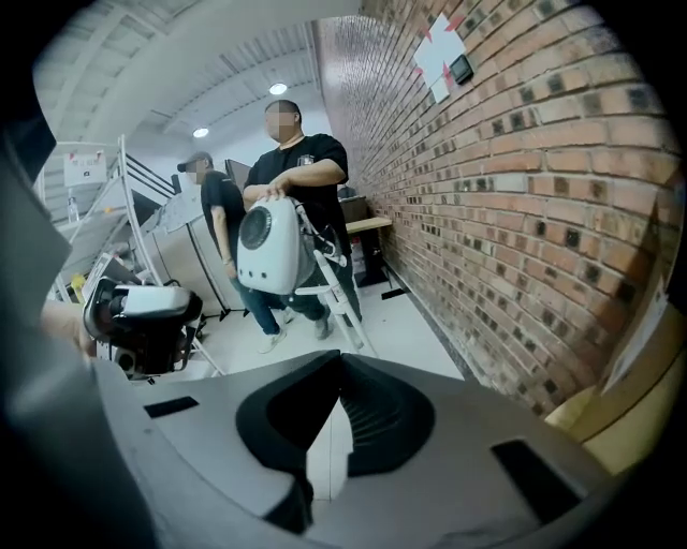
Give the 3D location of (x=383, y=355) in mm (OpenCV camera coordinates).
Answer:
(302, 562, 995)

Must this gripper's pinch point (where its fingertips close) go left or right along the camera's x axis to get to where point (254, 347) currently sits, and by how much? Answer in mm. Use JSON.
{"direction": "left", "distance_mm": 753}

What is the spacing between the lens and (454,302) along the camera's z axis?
760 mm

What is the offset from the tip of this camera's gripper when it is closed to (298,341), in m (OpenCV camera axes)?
(-0.327, 0.535, 1.177)

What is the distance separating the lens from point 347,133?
2.325 meters

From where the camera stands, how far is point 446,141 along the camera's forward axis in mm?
490

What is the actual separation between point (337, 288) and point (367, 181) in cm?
218.6

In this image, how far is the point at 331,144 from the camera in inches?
25.31

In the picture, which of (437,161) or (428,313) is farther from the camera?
(428,313)

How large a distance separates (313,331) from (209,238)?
1609 mm

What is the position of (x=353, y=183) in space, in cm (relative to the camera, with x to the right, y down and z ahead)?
(33.1, -194.0, 331.0)

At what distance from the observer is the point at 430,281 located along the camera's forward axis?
1.001 m

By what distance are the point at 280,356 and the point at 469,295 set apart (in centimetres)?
131.6

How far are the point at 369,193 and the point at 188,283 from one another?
2.908 m

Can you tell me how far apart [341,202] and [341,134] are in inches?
84.29

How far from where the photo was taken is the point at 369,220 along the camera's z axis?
6.271 feet

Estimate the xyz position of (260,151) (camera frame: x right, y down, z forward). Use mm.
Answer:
(-2649, -4071, 4432)

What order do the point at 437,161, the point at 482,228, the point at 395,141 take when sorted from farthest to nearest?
1. the point at 395,141
2. the point at 437,161
3. the point at 482,228

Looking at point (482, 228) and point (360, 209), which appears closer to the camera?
point (482, 228)

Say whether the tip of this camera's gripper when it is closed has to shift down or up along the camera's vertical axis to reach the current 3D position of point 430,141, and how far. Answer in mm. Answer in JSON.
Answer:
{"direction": "up", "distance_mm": 671}

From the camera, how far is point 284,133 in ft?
2.203

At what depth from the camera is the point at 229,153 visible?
170.09 inches

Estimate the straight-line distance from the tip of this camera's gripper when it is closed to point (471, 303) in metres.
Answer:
0.806

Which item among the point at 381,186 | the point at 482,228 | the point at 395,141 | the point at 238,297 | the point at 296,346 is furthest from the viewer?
the point at 238,297

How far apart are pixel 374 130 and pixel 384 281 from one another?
5.204ft

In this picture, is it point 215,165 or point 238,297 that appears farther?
point 238,297

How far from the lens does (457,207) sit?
581 millimetres
